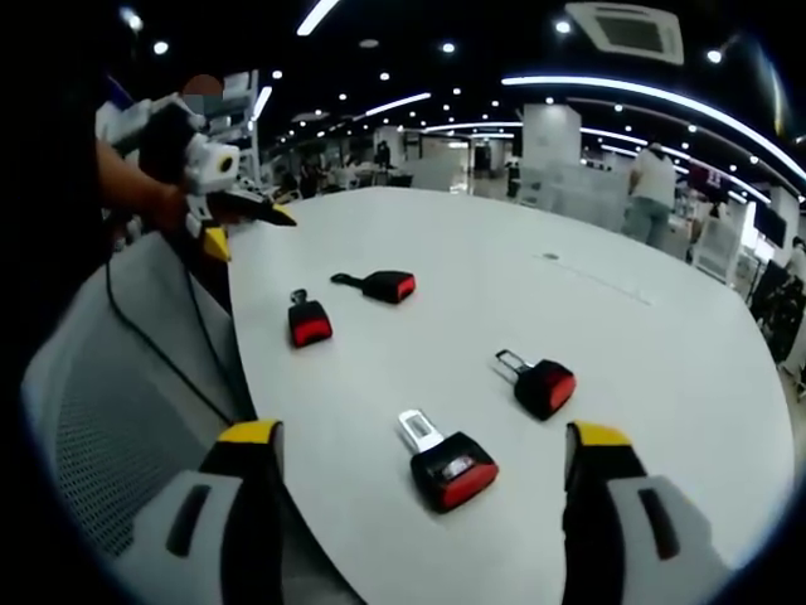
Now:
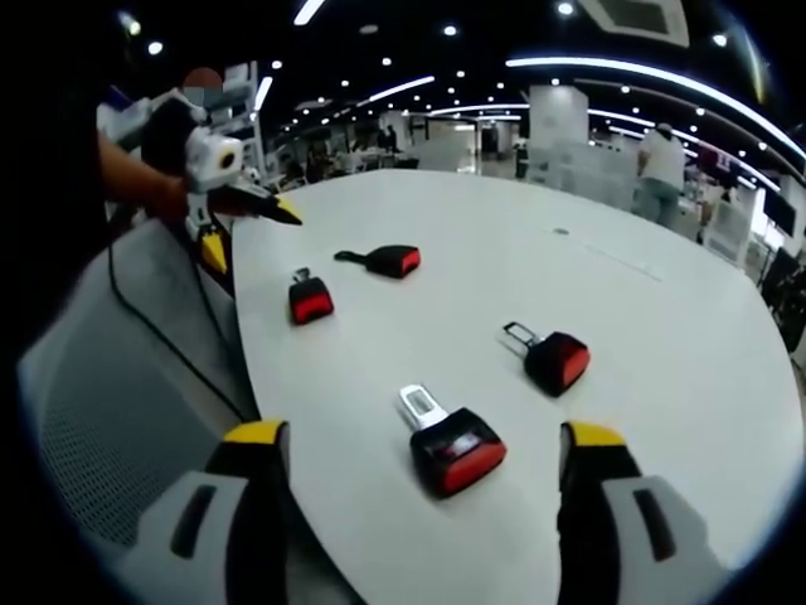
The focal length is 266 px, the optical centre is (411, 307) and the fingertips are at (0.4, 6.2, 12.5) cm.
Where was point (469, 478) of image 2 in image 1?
[465, 495]
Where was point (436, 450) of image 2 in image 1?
[435, 470]
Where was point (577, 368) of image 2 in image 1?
[563, 394]
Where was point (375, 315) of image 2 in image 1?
[373, 341]
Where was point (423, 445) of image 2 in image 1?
[423, 466]
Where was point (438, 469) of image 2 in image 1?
[437, 488]
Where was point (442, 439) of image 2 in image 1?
[440, 460]
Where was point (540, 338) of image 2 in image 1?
[530, 365]
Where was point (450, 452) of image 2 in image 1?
[448, 472]
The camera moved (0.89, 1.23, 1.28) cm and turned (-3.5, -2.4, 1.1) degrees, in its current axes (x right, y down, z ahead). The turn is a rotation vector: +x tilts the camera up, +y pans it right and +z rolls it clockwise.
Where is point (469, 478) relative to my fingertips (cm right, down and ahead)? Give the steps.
Same point in image 1: (465, 495)
Lens distortion: too large to triangulate
Estimated depth ≈ 13.3 cm
Right of the camera ≈ 3.5 cm
Down from the camera ≈ 10.2 cm
From the fingertips = (right, down, depth) - fingertips = (3.5, 10.2, 13.3) - (0.4, 6.2, 12.5) = (3.1, 4.0, 0.8) cm
Would closing now pinch that exact spot? no
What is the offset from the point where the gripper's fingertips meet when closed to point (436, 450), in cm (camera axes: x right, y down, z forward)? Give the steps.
Same point in image 1: (435, 470)
Lens distortion: too large to triangulate
Estimated depth ≈ 14.2 cm
Right of the camera ≈ 1.5 cm
Down from the camera ≈ 8.5 cm
From the fingertips = (right, down, depth) - fingertips = (1.5, 8.5, 14.2) - (0.4, 6.2, 12.5) = (1.1, 2.3, 1.7) cm
Would closing now pinch that exact spot? no
